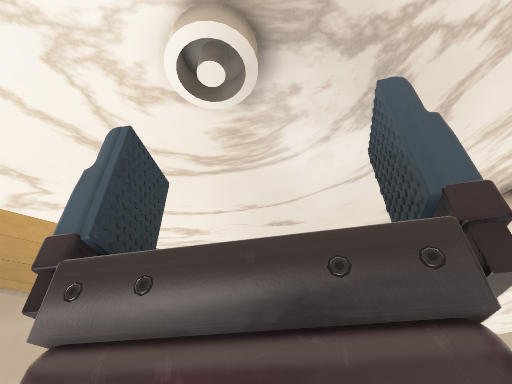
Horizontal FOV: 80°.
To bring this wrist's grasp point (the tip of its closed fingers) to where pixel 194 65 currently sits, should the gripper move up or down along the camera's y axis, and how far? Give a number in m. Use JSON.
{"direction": "up", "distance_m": 0.067}

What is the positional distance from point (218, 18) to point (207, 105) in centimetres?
5.7

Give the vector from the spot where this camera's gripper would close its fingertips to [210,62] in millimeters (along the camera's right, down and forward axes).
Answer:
(-28, -57, 56)

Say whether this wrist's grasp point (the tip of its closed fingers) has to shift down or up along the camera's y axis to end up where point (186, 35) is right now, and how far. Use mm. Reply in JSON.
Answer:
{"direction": "up", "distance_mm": 68}

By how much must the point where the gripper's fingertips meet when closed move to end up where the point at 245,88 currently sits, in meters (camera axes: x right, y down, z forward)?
(-0.007, -0.047, 0.074)

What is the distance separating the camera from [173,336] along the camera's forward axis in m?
0.063

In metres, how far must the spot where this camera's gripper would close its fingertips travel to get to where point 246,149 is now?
0.156

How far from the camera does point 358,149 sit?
0.287m

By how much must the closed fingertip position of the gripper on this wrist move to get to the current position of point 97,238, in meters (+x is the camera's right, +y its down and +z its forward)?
(-0.049, 0.037, -0.036)

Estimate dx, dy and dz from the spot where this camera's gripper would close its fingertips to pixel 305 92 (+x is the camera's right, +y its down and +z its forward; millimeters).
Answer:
(39, -56, 108)

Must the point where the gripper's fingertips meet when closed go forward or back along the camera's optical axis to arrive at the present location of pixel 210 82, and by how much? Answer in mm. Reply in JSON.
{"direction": "forward", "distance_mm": 67}

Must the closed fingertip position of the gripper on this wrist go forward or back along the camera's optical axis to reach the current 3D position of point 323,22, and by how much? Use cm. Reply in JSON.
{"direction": "forward", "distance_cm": 6.7}

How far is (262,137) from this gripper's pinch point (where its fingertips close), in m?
0.146

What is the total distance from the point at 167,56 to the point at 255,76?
56 mm

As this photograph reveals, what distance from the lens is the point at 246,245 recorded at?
0.227ft

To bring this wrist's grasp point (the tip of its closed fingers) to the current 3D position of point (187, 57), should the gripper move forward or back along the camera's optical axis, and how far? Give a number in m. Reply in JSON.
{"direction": "forward", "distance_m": 0.079}

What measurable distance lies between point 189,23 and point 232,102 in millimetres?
56

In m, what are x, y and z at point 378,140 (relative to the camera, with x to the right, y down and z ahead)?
(0.047, -0.020, 0.115)

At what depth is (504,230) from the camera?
0.219 ft

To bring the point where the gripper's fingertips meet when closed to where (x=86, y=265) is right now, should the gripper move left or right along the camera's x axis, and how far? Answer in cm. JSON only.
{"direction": "left", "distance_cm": 4.2}
